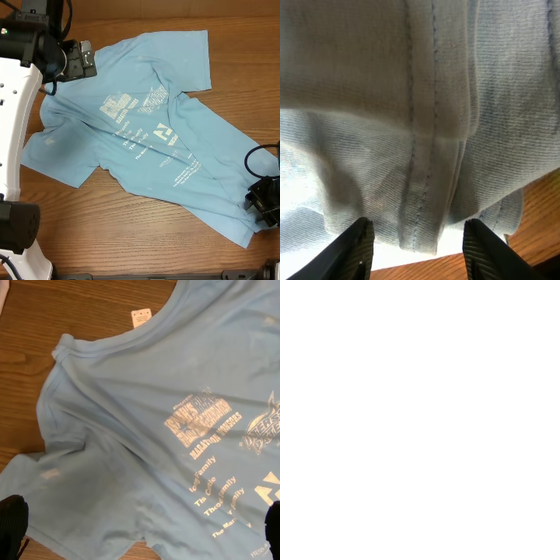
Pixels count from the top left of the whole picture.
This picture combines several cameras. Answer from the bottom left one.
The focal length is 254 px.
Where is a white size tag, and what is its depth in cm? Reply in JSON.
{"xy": [141, 316], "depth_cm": 33.4}
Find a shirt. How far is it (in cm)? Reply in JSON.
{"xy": [210, 411], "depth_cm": 34.8}
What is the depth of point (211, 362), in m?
0.346
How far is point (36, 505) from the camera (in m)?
0.328
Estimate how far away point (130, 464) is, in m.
0.338
